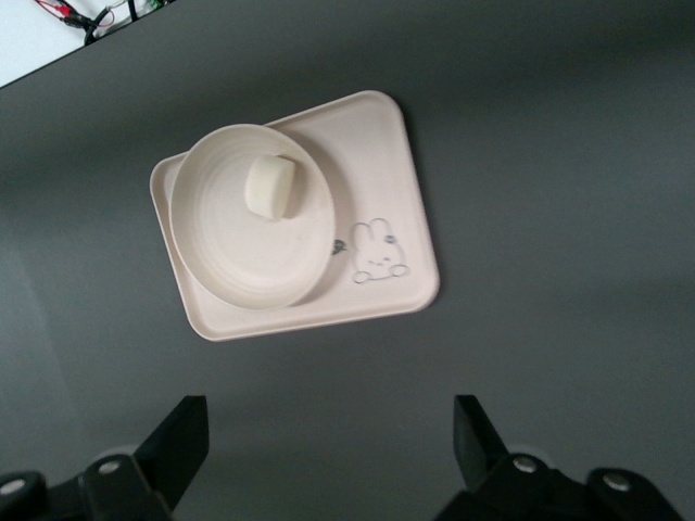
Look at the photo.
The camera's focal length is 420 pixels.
<question>What's the small drawing located at x=377, y=252's width?</question>
<answer>5 cm</answer>
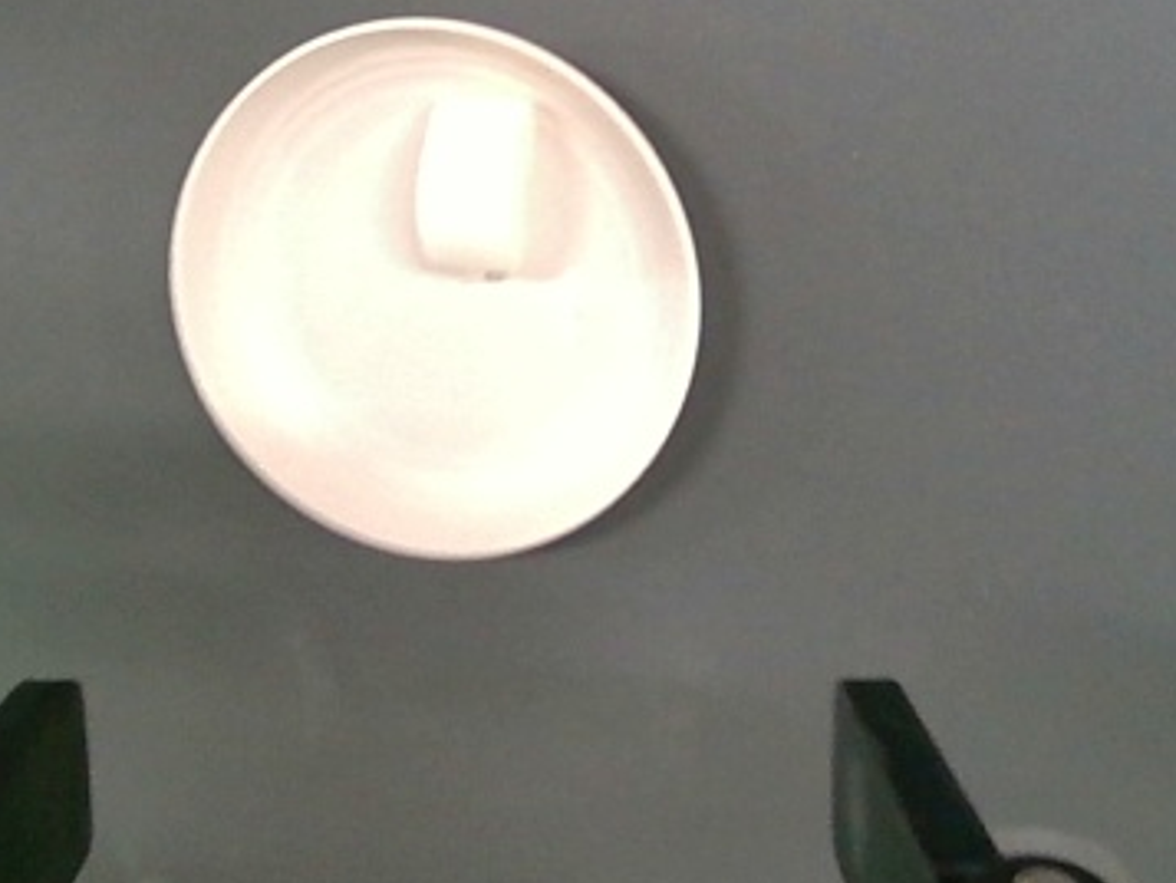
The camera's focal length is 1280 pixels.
<question>What's the plate located at x=439, y=278's width?</question>
<answer>19 cm</answer>
